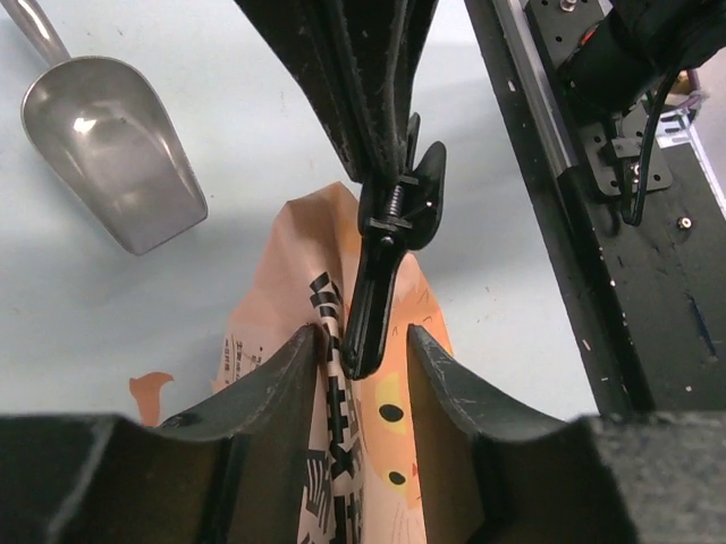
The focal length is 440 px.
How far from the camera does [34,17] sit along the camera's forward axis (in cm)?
28.9

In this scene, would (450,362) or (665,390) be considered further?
(665,390)

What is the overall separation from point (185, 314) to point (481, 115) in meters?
0.278

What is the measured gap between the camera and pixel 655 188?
1.162 feet

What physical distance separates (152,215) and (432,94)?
0.237 metres

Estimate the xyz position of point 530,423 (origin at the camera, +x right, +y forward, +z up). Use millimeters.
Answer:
(27, 73, -24)

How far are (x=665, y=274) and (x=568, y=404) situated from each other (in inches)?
5.21

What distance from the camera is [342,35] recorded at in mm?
88

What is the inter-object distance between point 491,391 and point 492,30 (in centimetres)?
41.2

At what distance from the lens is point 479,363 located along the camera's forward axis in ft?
1.016

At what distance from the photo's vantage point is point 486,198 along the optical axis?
34.7 centimetres

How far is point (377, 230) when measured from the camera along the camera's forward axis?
0.130 meters

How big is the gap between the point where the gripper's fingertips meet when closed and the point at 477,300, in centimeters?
19.1

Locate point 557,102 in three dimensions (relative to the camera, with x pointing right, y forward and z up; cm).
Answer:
(16.2, 37.3, 14.7)

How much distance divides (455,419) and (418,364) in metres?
0.047

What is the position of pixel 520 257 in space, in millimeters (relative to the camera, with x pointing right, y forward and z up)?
(117, 337, 13)

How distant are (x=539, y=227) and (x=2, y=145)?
0.394 meters

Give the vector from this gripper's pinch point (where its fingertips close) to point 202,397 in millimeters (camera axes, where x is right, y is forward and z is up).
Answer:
(-102, 130, -60)

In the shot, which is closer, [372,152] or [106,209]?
[372,152]

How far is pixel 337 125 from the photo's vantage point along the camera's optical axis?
4.43 inches

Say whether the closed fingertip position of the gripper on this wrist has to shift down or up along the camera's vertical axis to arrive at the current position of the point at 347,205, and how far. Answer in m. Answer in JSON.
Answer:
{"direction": "up", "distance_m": 0.043}

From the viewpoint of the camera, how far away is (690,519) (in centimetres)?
3.0

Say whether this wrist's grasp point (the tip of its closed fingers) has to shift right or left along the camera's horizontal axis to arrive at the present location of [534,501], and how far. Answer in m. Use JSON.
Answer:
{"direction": "right", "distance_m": 0.020}

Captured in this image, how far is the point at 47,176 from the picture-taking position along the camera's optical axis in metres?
0.304

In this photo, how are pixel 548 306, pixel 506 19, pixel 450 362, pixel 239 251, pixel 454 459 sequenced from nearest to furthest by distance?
pixel 454 459 < pixel 450 362 < pixel 239 251 < pixel 548 306 < pixel 506 19

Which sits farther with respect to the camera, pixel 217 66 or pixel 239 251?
pixel 217 66

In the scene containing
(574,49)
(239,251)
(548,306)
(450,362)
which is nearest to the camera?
(450,362)
